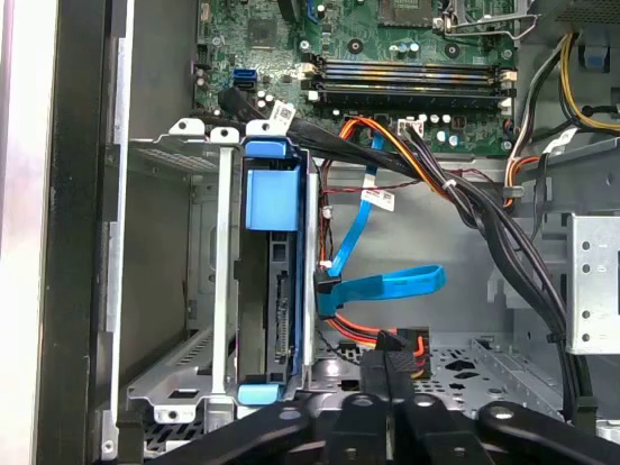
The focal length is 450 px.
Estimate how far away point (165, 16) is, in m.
0.267
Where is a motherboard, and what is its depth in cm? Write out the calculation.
Pixel: (388, 24)
Opposite edges: (198, 21), (516, 42)
Apparent span = √((516 − 198)² + (42 − 21)²) = 319 px
Physical span ≈ 24.4 cm
Distance from the camera = focal length × physical span ÷ apparent span = 450 × 24.4 ÷ 319 = 34.4 cm
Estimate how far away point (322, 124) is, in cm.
33.7
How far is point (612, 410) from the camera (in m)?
0.216
